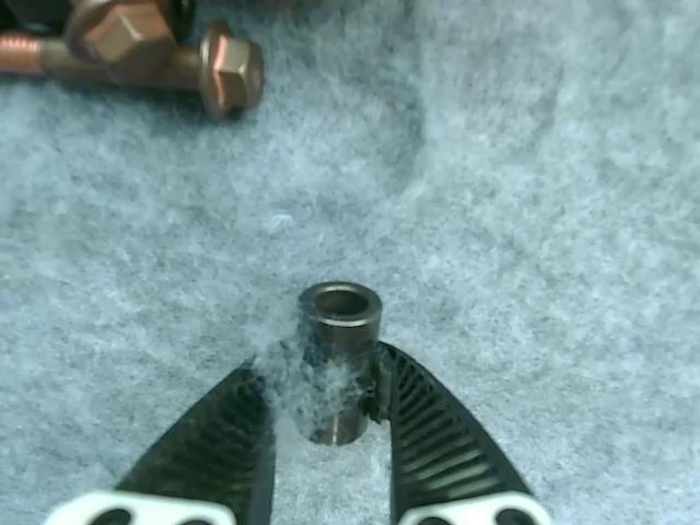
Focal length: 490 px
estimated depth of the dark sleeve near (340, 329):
99 millimetres.
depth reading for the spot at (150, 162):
122 millimetres.
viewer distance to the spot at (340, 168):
120 millimetres.
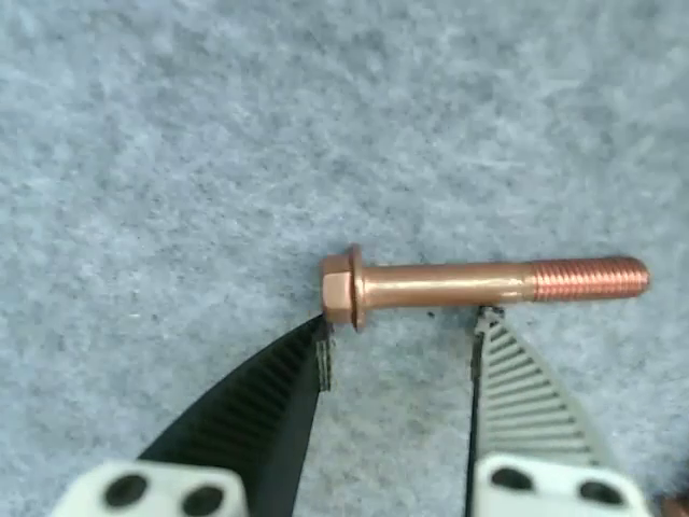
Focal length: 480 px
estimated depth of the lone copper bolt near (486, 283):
112 millimetres.
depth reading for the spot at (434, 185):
108 millimetres.
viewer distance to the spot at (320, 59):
98 millimetres.
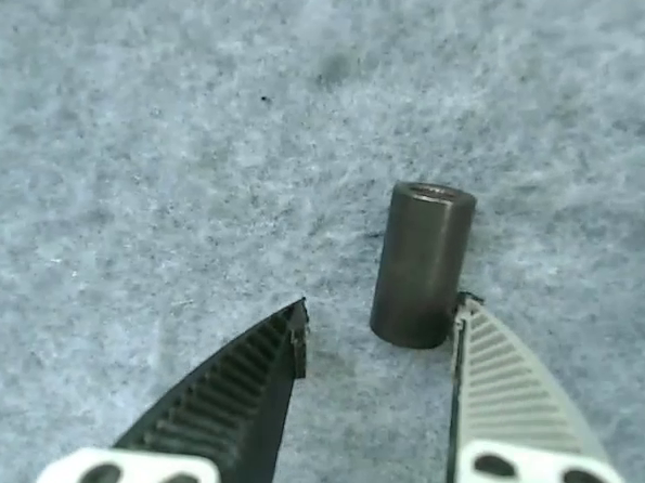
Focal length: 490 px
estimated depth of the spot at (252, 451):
91 millimetres.
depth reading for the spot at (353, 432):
160 millimetres.
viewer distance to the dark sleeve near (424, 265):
121 millimetres.
